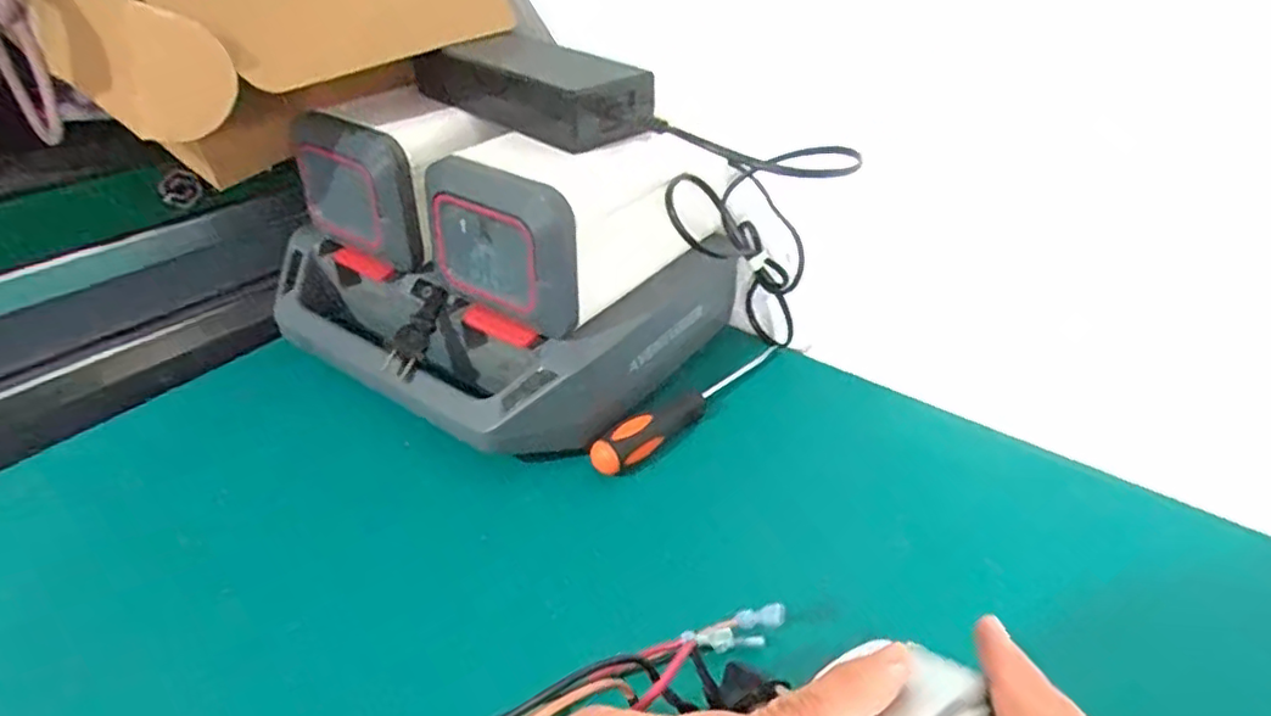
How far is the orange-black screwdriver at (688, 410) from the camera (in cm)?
47.7
